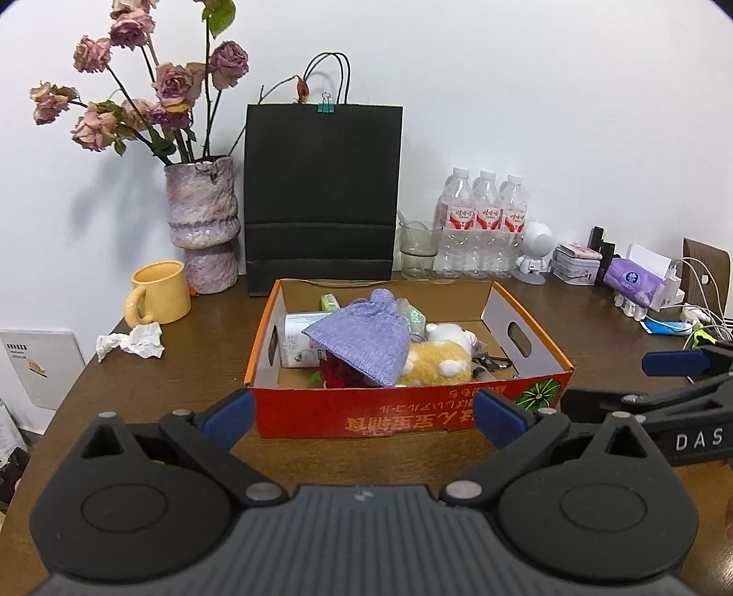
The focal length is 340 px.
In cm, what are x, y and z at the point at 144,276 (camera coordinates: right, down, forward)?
(-37.5, -5.3, 49.5)

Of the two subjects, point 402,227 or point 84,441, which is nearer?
point 84,441

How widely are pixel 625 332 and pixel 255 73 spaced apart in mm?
865

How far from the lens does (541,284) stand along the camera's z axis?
0.699 meters

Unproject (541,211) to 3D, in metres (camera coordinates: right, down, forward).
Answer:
(0.417, -0.226, 0.711)

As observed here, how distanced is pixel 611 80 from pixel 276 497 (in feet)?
3.337

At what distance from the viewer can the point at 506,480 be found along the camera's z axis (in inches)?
2.43

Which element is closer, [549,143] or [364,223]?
[364,223]

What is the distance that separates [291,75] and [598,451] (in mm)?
680

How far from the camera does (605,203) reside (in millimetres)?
713

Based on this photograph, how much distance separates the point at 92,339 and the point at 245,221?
0.613 m

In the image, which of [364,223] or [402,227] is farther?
[402,227]

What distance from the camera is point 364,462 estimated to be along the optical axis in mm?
297

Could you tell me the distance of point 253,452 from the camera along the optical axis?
0.298 metres

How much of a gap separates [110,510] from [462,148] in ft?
2.401

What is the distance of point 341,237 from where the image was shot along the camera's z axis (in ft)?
1.857

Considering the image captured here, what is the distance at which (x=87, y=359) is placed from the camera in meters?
0.733

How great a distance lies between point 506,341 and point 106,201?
825mm

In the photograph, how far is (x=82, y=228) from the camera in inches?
22.67

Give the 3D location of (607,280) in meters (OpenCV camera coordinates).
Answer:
(0.548, -0.060, 0.633)

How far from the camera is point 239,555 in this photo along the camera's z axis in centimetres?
4.0

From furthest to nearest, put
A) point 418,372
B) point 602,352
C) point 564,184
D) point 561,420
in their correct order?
point 564,184
point 602,352
point 418,372
point 561,420

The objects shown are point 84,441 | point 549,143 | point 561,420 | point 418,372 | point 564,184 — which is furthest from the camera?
point 564,184
